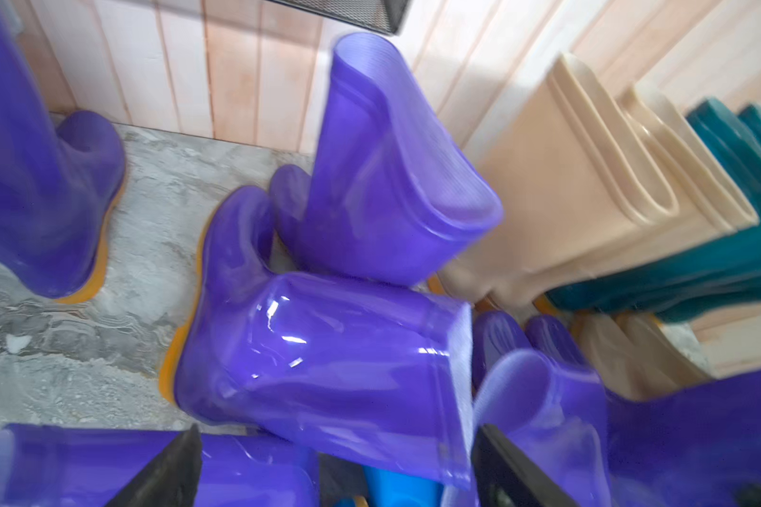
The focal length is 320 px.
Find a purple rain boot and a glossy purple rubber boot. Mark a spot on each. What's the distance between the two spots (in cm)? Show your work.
Purple rain boot: pixel (10, 187), depth ≈ 23.0 cm
Glossy purple rubber boot: pixel (328, 359), depth ≈ 23.9 cm
Offset across the image ≈ 25.7 cm
Depth offset = 23.9 - 23.0 = 0.9 cm
Distance = √(offset across the image² + depth offset²) = √(25.7² + 0.9²) = 25.7 cm
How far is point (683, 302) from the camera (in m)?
0.470
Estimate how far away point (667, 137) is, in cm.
28.7
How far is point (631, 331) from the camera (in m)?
0.476
